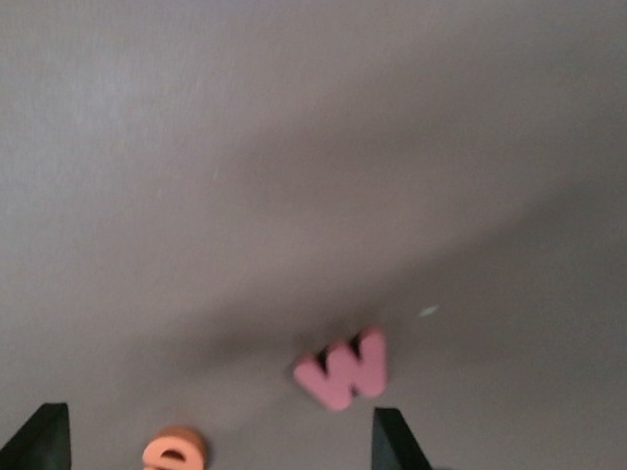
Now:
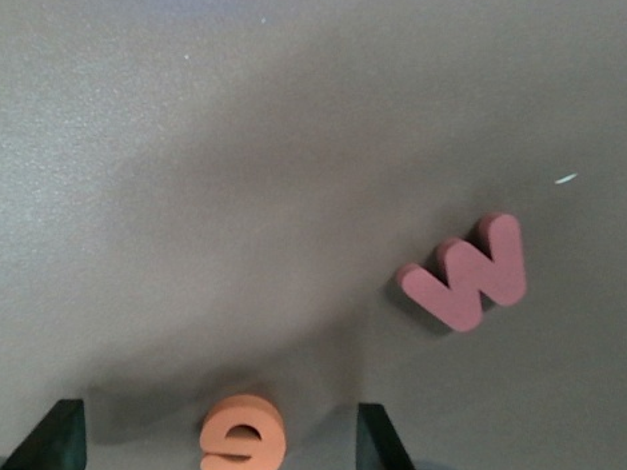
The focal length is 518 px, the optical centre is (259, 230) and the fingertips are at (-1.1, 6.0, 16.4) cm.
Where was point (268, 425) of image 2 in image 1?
[192, 454]
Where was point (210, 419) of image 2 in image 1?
[151, 442]
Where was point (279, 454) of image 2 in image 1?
out of view
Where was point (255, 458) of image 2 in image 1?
out of view
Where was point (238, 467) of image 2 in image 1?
out of view
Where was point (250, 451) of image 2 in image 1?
[176, 469]
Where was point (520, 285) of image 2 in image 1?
[380, 384]
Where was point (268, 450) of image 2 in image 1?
out of view
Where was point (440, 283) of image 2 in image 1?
[323, 374]
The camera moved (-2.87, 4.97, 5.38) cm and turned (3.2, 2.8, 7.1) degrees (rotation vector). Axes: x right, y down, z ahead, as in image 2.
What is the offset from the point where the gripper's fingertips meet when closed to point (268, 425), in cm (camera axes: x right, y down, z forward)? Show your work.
Same point in image 1: (192, 454)
Lens distortion: small
With the camera's turn undone = (192, 454) rotated by (-3.2, -2.8, -7.1) degrees = (195, 499)
Parallax in y = 499 − 425 = 74 px
Pixels from centre = 499 − 230 = 269 px
Depth = (focal length × move down − pixels from centre × move ahead) / parallax = (518 × 4.97 − 269 × 5.38) / 74 = (2574.46 − 1447.22) / 74 = 1127.24 / 74 = 15.2 cm
Right of the camera = (x − centre x) × depth / focal length = (268 − 259) × 15.2 / 518 = 0.3 cm
Down from the camera = (y − centre y) × depth / focal length = (425 − 230) × 15.2 / 518 = 5.7 cm
Offset = (right, down, depth) − fingertips = (0.3, 5.7, 15.2) − (-1.1, 6.0, 16.4) = (1.4, -0.3, -1.2) cm
Between the fingers? yes
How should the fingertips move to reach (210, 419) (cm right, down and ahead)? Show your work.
Same point in image 1: (151, 442)
Lens distortion: small
With the camera's turn undone = (151, 442) rotated by (-3.2, -2.8, -7.1) degrees = (151, 493)
Parallax in y = 493 − 419 = 74 px
Pixels from centre = 493 − 230 = 263 px
Depth = (focal length × move down − pixels from centre × move ahead) / parallax = (518 × 4.97 − 263 × 5.38) / 74 = (2574.46 − 1414.94) / 74 = 1159.52 / 74 = 15.7 cm
Right of the camera = (x − centre x) × depth / focal length = (210 − 259) × 15.7 / 518 = -1.5 cm
Down from the camera = (y − centre y) × depth / focal length = (419 − 230) × 15.7 / 518 = 5.7 cm
Offset = (right, down, depth) − fingertips = (-1.5, 5.7, 15.7) − (-1.1, 6.0, 16.4) = (-0.4, -0.3, -0.7) cm
Between the fingers? yes
